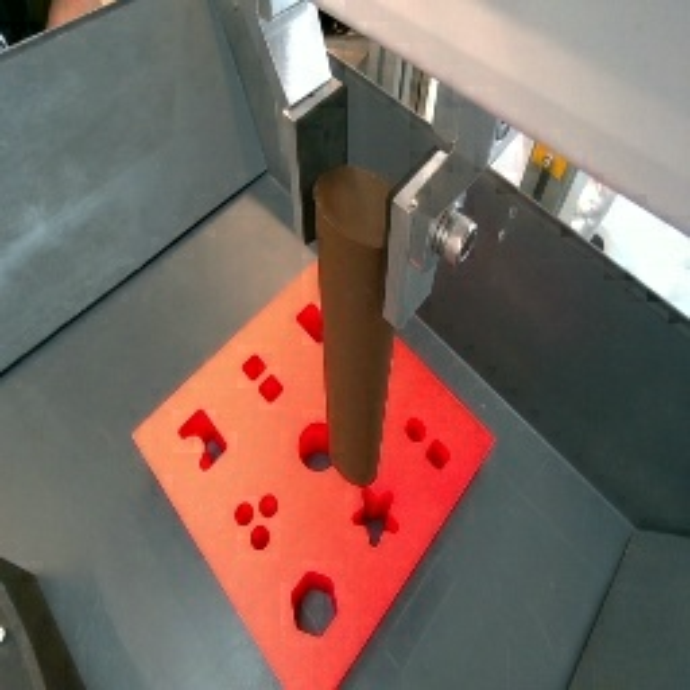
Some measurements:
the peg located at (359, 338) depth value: 15.8 centimeters
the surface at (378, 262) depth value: 13.4 centimeters
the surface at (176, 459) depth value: 35.8 centimeters
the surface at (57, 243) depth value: 46.6 centimeters
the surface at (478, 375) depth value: 46.2 centimeters
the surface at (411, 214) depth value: 10.8 centimeters
